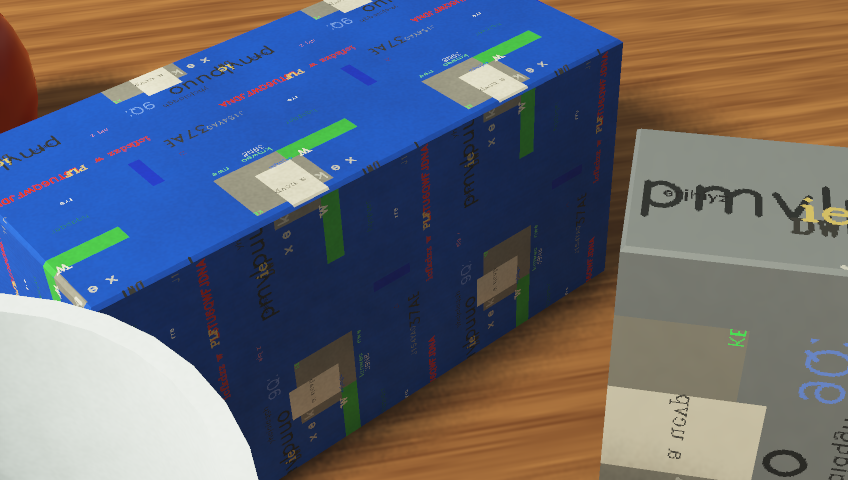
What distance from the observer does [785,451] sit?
22.5cm

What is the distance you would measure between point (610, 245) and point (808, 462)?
0.368 feet

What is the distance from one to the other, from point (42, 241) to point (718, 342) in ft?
0.409

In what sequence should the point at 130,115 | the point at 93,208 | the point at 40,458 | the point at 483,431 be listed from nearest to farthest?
the point at 40,458
the point at 93,208
the point at 130,115
the point at 483,431

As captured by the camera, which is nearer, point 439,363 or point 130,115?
point 130,115

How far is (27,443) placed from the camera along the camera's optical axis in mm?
157

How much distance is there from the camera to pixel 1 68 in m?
0.320

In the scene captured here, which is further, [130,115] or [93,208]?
[130,115]

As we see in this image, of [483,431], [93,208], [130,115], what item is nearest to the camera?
[93,208]

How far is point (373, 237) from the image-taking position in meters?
0.249

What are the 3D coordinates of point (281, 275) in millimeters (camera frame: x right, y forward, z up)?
(-28, 236, -7)

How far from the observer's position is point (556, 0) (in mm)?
438

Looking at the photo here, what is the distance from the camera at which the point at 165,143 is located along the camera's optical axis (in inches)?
9.76

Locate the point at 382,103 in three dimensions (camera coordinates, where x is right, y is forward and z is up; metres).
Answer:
(-0.009, 0.257, 0.029)

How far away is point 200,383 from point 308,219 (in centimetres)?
10.4

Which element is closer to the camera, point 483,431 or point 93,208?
point 93,208

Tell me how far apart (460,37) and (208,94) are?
60mm

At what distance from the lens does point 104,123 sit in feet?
0.835

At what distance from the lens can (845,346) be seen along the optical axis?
20.6cm

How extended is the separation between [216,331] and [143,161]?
0.129 feet

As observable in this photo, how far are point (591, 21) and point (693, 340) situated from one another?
0.233 meters

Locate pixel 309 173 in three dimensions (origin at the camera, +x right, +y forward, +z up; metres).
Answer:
(-0.023, 0.238, 0.013)

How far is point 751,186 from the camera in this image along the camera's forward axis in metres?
0.216
